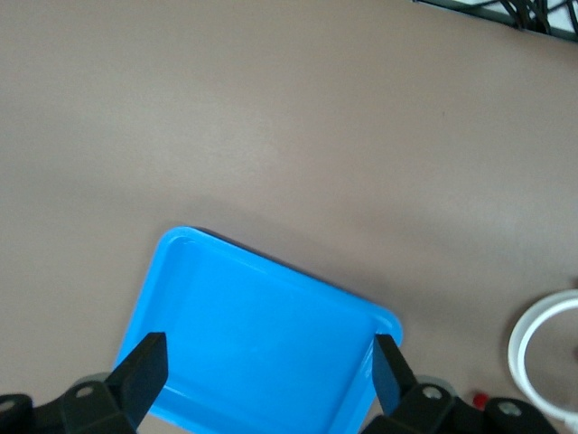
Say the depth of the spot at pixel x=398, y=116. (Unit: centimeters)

44.0 centimeters

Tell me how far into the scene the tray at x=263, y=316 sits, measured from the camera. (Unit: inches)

18.7 inches

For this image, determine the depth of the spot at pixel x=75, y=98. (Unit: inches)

18.3 inches

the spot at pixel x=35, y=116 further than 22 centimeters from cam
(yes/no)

yes

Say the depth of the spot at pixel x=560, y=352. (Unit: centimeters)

45.8 centimeters

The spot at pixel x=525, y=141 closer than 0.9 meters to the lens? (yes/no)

yes

